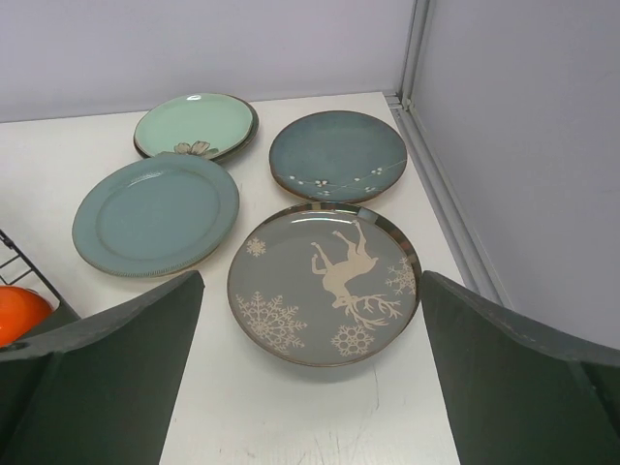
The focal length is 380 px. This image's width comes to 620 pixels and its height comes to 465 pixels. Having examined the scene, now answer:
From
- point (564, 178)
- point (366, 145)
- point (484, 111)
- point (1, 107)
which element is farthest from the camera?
point (1, 107)

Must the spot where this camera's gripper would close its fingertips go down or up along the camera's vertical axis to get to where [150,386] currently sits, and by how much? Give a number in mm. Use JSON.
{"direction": "down", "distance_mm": 24}

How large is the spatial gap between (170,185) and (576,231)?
0.518 meters

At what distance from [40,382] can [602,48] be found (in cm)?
45.9

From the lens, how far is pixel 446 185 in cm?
61.6

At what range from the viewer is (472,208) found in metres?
0.583

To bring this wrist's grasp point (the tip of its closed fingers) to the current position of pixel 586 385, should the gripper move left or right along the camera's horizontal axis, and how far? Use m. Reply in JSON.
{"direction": "right", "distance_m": 0.045}

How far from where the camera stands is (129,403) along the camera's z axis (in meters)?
0.094

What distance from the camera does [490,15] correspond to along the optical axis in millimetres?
495

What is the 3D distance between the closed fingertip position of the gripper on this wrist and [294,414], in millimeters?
282

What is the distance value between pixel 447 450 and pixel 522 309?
0.709 feet

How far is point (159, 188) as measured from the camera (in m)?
0.558

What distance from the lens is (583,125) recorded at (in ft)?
1.202

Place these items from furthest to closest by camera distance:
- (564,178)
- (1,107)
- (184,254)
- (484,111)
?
(1,107), (484,111), (184,254), (564,178)

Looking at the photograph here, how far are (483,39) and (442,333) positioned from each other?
1.751 ft

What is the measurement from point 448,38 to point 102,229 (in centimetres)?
60.7

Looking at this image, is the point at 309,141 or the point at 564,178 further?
the point at 309,141

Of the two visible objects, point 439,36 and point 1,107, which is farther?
point 1,107

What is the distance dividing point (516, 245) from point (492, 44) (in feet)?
0.884

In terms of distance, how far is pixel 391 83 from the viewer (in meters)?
0.798

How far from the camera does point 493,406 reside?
0.296ft

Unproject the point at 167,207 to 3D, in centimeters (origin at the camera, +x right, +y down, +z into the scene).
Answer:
(-20.5, -4.2, 53.5)

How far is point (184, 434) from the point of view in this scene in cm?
37.0

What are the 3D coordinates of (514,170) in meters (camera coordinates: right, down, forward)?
(0.259, -0.085, 0.476)

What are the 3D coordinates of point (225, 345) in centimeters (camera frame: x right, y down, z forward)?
(-9.7, 12.2, 42.7)

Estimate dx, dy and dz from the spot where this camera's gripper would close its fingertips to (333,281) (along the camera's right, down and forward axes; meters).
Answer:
(0.028, 0.035, 0.302)

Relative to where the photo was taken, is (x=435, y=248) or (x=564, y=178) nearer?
(x=564, y=178)
